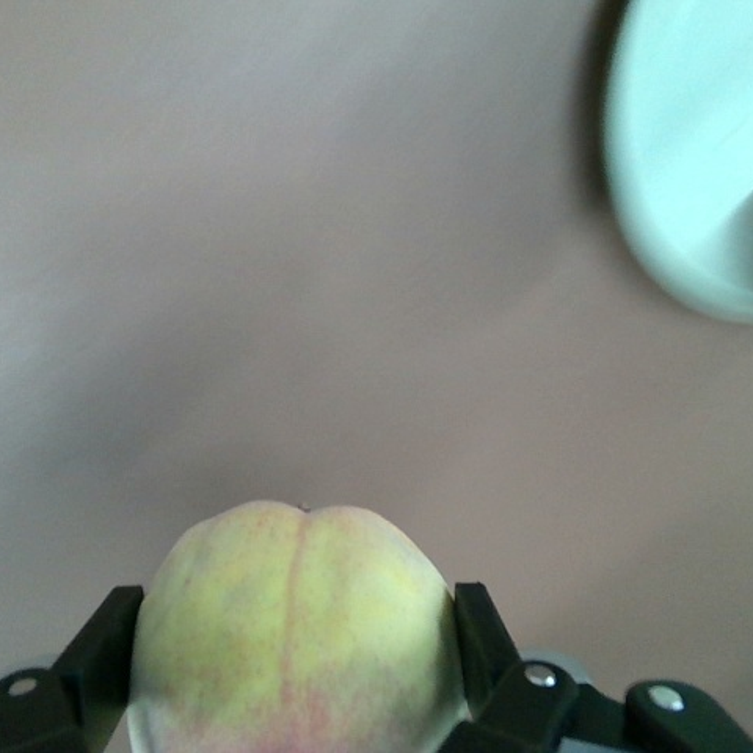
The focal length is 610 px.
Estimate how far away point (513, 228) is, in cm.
29.9
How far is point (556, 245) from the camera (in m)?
0.305
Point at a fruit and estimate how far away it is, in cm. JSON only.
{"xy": [295, 628], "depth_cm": 11.4}
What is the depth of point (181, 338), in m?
0.298
